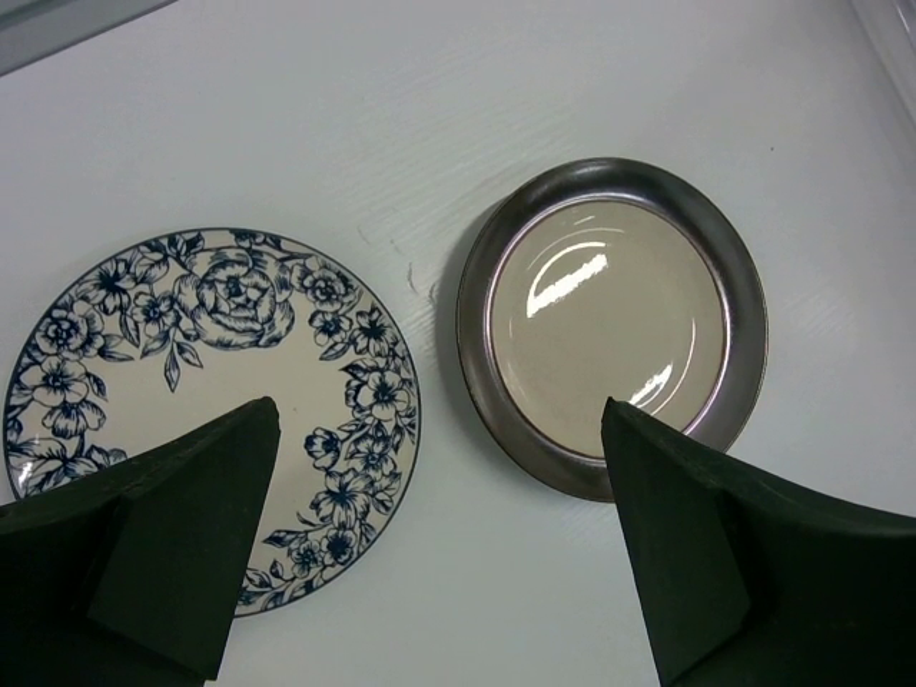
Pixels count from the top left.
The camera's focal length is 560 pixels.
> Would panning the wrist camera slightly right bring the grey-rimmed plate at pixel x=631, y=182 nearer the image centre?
yes
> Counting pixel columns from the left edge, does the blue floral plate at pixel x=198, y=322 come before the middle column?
yes
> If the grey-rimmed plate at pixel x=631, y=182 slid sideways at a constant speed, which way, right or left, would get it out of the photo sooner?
right
